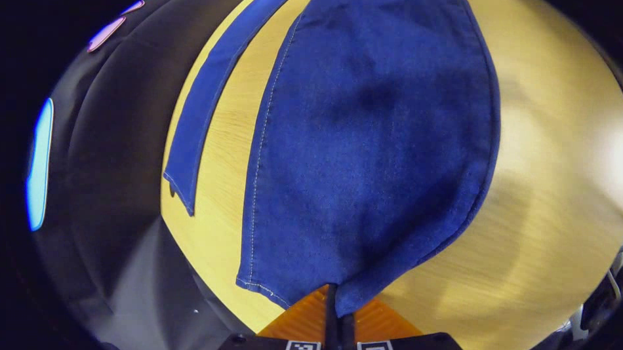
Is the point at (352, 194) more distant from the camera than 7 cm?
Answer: Yep.
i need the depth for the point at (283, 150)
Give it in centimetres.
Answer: I'd estimate 15.0 cm.
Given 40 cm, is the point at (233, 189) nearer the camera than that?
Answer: Yep.
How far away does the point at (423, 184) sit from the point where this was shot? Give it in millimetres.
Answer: Approximately 90 mm.
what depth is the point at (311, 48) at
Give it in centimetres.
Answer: 14.1 cm from the camera.
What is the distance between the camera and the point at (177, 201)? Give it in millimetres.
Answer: I'd say 340 mm.
